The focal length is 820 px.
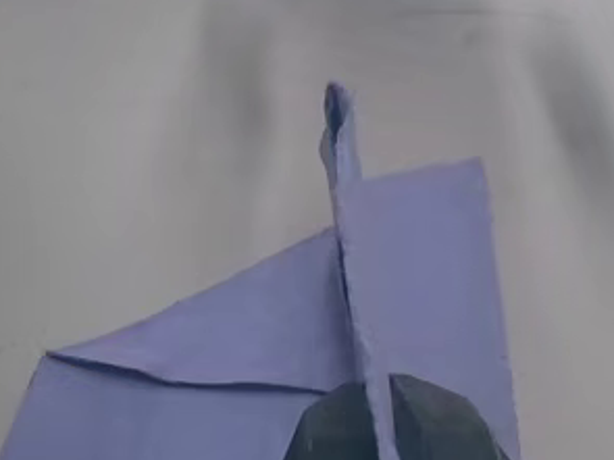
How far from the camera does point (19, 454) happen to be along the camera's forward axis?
0.380ft

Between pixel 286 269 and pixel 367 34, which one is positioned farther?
pixel 367 34

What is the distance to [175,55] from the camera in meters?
0.19

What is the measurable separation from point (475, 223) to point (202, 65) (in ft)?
0.24

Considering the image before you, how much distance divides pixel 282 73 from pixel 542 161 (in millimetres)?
62

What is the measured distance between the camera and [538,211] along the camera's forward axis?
0.17 metres

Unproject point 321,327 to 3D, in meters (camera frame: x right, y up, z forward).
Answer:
(0.002, -0.016, 0.130)

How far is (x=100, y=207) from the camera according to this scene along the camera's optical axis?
0.505 feet

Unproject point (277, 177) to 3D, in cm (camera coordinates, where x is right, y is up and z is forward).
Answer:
(-0.6, 1.0, 16.5)

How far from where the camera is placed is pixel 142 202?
0.16 m

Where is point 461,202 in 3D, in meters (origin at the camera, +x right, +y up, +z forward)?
(0.031, 0.005, 0.165)

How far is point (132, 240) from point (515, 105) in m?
0.10

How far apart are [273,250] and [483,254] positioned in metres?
0.04

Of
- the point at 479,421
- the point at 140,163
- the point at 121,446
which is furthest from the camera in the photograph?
the point at 140,163

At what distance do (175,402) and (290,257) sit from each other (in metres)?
0.04

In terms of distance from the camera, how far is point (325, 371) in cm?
12.4

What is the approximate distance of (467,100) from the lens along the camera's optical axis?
195 millimetres

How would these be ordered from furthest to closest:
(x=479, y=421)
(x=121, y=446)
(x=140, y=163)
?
(x=140, y=163) > (x=121, y=446) > (x=479, y=421)

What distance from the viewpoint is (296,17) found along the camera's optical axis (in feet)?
0.69

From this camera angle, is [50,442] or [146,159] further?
[146,159]

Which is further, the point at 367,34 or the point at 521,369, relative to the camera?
the point at 367,34

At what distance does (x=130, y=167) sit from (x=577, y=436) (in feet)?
0.32

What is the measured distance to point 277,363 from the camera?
0.12 meters
